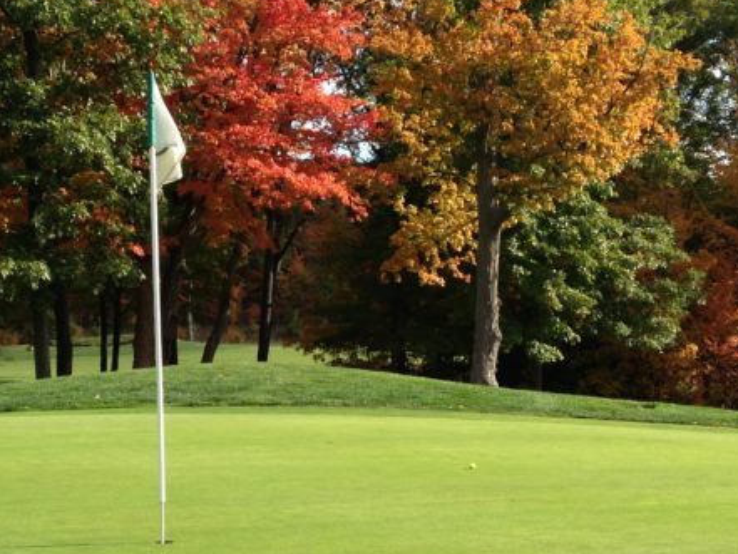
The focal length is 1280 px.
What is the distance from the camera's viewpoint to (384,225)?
115 ft

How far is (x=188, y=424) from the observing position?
45.3ft

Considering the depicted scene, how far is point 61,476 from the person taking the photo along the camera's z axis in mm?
9499

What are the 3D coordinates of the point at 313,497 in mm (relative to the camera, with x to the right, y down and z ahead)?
(-370, 1455, 8476)

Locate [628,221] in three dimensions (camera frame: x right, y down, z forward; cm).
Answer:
(700, -151, 3530)

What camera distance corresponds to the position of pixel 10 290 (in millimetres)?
24704

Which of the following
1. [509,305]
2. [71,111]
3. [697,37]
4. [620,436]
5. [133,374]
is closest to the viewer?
[620,436]

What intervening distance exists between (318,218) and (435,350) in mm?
6816

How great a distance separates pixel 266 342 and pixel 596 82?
18.0 metres

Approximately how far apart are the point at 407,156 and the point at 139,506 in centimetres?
1899

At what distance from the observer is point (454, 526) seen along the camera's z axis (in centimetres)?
744

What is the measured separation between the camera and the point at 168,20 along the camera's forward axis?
24.7 meters

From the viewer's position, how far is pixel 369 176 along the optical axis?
2762 cm

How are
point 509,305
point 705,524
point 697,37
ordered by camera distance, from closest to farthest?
point 705,524 < point 509,305 < point 697,37

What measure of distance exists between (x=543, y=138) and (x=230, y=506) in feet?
61.6

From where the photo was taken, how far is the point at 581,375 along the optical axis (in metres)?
36.8

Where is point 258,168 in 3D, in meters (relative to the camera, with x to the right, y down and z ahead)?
(-2.26, -2.22, 25.94)

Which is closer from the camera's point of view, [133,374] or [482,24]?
[133,374]

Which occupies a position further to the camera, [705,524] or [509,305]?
[509,305]

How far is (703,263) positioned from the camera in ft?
116

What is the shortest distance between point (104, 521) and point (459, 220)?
820 inches

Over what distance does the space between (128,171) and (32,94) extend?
237 centimetres

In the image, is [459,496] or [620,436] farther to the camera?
[620,436]
